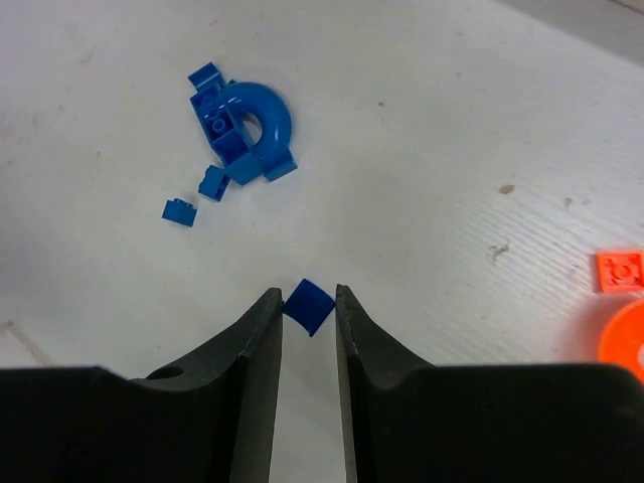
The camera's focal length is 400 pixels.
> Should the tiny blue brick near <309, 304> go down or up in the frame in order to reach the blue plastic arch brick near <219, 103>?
Up
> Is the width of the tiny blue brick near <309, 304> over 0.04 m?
No
